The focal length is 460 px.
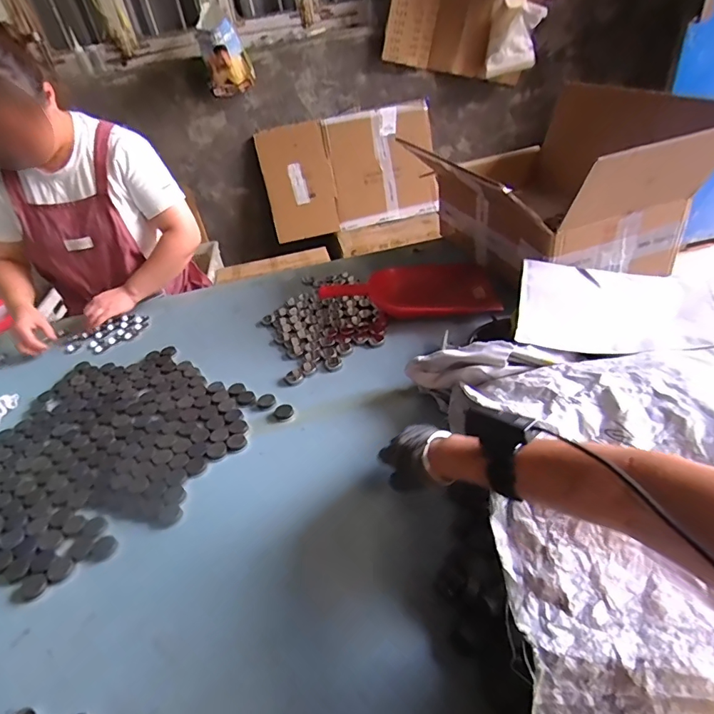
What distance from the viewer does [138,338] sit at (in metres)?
1.122

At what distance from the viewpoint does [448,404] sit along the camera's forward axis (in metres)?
0.797

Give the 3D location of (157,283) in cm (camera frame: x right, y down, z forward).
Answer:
(-54.1, -19.8, 125.1)

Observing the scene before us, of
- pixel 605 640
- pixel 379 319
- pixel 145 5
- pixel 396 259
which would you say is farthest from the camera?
pixel 145 5

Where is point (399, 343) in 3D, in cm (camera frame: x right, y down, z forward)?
(9.0, -2.8, 98.5)

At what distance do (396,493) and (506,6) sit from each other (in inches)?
83.26

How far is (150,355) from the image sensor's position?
3.409 feet

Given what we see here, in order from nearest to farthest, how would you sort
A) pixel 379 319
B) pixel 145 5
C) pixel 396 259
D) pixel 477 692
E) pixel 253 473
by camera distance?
1. pixel 477 692
2. pixel 253 473
3. pixel 379 319
4. pixel 396 259
5. pixel 145 5

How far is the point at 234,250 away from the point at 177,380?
165.8cm

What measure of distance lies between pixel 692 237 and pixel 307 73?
1983mm

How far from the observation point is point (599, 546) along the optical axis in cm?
49.4

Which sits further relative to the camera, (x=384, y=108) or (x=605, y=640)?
(x=384, y=108)

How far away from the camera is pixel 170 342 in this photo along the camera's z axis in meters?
1.078

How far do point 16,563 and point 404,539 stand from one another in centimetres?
55.4

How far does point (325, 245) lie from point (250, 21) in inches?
39.38

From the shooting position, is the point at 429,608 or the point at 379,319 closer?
the point at 429,608

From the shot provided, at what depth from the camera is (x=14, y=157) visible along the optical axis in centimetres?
100.1

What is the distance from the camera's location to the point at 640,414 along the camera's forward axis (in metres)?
0.562

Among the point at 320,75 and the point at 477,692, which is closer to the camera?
the point at 477,692

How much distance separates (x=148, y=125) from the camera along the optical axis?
2.039 meters

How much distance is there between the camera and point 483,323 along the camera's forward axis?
931 millimetres

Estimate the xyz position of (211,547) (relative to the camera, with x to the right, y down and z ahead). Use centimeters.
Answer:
(-20.0, 26.2, 62.6)

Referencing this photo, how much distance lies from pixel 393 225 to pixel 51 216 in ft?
4.692
